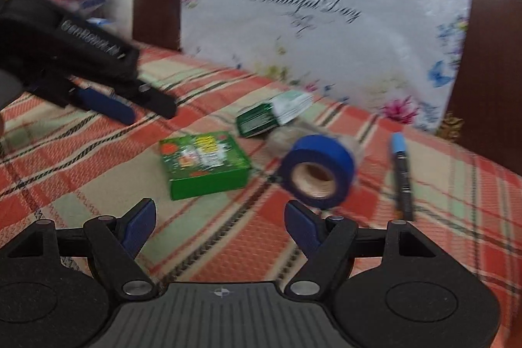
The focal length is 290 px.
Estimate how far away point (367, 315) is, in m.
0.044
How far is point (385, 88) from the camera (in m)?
0.340
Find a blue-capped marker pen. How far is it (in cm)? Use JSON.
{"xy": [398, 144], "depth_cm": 25.4}
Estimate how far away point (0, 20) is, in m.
0.091
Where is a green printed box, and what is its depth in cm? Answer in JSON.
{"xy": [201, 164], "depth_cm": 20.7}
